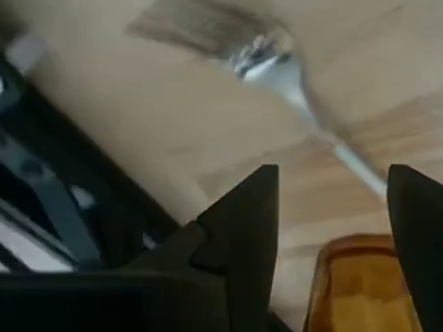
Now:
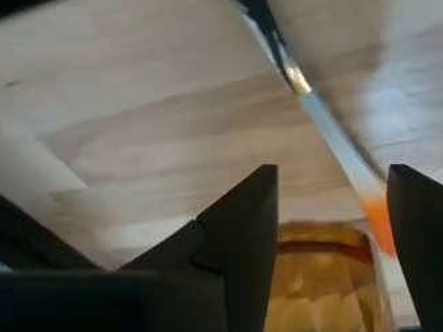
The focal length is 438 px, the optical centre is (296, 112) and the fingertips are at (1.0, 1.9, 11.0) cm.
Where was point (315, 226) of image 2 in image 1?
[374, 237]
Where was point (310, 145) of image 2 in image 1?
[352, 178]
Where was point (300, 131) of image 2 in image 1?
[338, 170]
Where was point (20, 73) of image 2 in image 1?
[190, 143]
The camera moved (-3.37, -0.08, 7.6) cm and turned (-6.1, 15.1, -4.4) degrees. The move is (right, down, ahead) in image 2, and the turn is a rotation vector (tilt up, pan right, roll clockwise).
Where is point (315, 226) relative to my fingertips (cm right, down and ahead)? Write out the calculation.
Match in image 1: (374, 237)
Lens distortion: small
Corrected for the turn = (374, 237) rotated by (6.1, -15.1, 4.4) degrees = (249, 188)
Disparity in x = 249 − 315 = -66 px
Pixels from centre = 249 − 296 = -47 px
Depth = (focal length × move right − pixels from centre × move ahead) ÷ disparity = (438 × (-3.37) − (-47) × 7.6) ÷ (-66) = (-1476.06 − (-357.2)) ÷ (-66) = -1118.86 ÷ (-66) = 17.0 cm
Right of the camera = (x − centre x) × depth ÷ focal length = (315 − 296) × 17.0 ÷ 438 = 0.7 cm
Down from the camera = (y − centre y) × depth ÷ focal length = (226 − 112) × 17.0 ÷ 438 = 4.4 cm
From the fingertips = (right, down, depth) − fingertips = (0.7, 4.4, 17.0) − (1.0, 1.9, 11.0) = (-0.3, 2.5, 6.0) cm
Between the fingers? no
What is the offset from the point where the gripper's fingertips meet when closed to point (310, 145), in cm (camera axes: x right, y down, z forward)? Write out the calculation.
Match in image 1: (352, 178)
Lens distortion: small
Corrected for the turn = (352, 178) rotated by (6.1, -15.1, 4.4) degrees = (232, 130)
Disparity in x = 232 − 310 = -78 px
Pixels from centre = 232 − 296 = -64 px
Depth = (focal length × move right − pixels from centre × move ahead) ÷ disparity = (438 × (-3.37) − (-64) × 7.6) ÷ (-78) = (-1476.06 − (-486.4)) ÷ (-78) = -989.66 ÷ (-78) = 12.7 cm
Right of the camera = (x − centre x) × depth ÷ focal length = (310 − 296) × 12.7 ÷ 438 = 0.4 cm
Down from the camera = (y − centre y) × depth ÷ focal length = (145 − 112) × 12.7 ÷ 438 = 1.0 cm
From the fingertips = (right, down, depth) − fingertips = (0.4, 1.0, 12.7) − (1.0, 1.9, 11.0) = (-0.6, -0.9, 1.7) cm
Between the fingers? no
